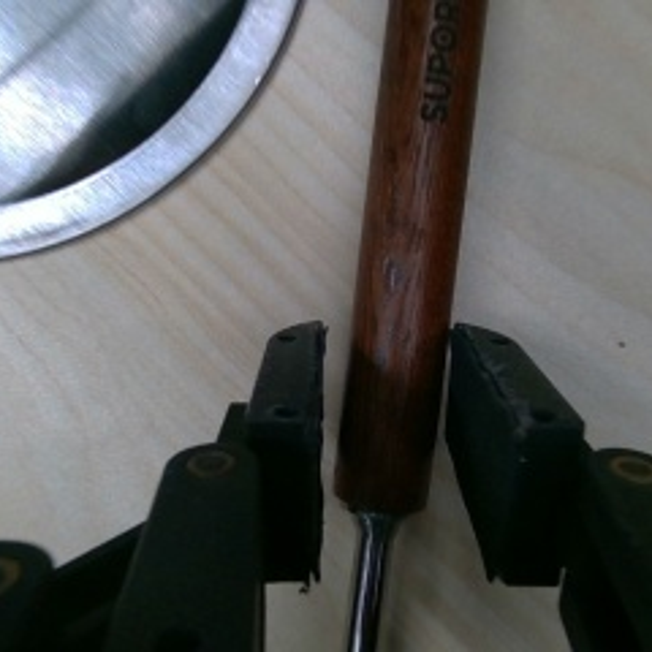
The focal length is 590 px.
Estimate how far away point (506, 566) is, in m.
0.07
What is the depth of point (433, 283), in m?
0.09
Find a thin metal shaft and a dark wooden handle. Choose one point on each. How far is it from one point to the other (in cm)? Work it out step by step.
Thin metal shaft: at (370, 585), depth: about 9.2 cm
Dark wooden handle: at (419, 202), depth: about 8.8 cm
Offset in the image plane: about 5.9 cm
Depth offset = 9.2 - 8.8 = 0.4 cm
Distance = sqrt(offset in the image plane^2 + depth offset^2) = sqrt(5.9^2 + 0.4^2) = 5.9 cm
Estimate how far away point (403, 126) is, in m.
0.09
